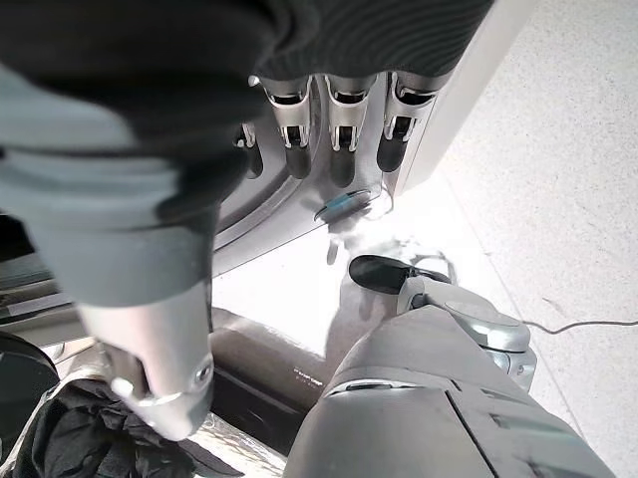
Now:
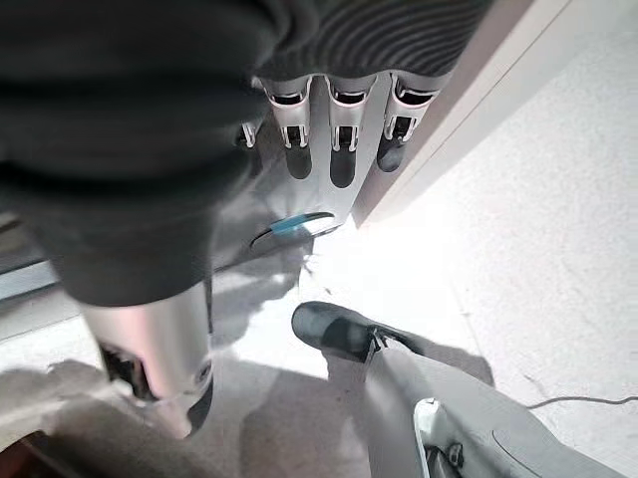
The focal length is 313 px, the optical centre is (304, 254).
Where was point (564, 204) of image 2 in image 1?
[576, 150]
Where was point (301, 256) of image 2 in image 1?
[351, 223]
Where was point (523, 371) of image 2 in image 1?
[541, 295]
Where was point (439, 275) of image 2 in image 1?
[463, 225]
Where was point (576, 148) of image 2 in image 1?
[586, 98]
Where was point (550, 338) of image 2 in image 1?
[566, 266]
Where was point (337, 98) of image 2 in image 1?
on the gripper
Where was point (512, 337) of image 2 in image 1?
[530, 268]
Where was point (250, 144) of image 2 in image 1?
on the gripper
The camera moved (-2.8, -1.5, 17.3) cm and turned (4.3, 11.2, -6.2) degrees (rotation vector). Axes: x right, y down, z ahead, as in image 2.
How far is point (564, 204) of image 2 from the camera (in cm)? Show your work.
Match in image 1: (576, 150)
Lens distortion: small
Corrected for the turn = (576, 150) rotated by (-4.3, -11.2, 6.2) degrees = (487, 210)
Parallax in x = 487 - 564 = -77 px
Pixels from centre = 487 - 304 = 183 px
Depth = (focal length × move right - pixels from centre × move ahead) / parallax = (313 × (-2.8) - 183 × 17.3) / (-77) = (-876.4 - 3165.9) / (-77) = -4042.3 / (-77) = 52.5 cm
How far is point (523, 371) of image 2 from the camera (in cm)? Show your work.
Match in image 1: (541, 295)
Lens distortion: small
Corrected for the turn = (541, 295) rotated by (-4.3, -11.2, 6.2) degrees = (453, 333)
Parallax in x = 453 - 523 = -70 px
Pixels from centre = 453 - 304 = 149 px
Depth = (focal length × move right - pixels from centre × move ahead) / parallax = (313 × (-2.8) - 149 × 17.3) / (-70) = (-876.4 - 2577.7) / (-70) = -3454.1 / (-70) = 49.3 cm
